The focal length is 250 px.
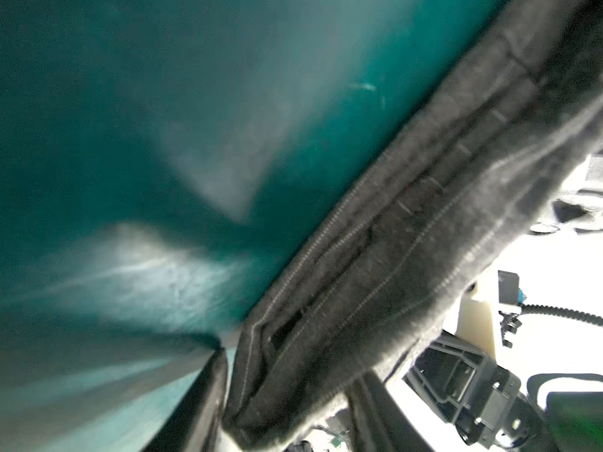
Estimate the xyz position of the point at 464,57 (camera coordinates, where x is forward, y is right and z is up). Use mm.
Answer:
(63, 39, 38)

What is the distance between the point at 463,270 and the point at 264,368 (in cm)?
6.9

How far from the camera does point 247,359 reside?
84 mm

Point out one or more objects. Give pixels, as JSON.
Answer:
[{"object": "hem", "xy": [396, 254]}]

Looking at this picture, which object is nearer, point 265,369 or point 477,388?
point 265,369

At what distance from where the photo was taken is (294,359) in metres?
0.084

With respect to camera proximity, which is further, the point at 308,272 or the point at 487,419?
the point at 487,419

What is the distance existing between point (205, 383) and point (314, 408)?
33 millimetres

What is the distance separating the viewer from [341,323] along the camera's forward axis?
0.084 metres

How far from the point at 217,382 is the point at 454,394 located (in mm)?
246

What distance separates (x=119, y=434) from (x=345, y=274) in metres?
0.091

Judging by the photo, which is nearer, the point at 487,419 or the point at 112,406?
the point at 112,406

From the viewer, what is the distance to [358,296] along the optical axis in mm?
83

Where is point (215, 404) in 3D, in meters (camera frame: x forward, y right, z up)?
(0.068, -0.023, -0.045)

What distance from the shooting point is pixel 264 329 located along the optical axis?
0.089m

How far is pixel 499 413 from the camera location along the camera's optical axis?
0.232m

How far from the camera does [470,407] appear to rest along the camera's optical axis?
0.233 m

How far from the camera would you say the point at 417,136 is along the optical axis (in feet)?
0.227
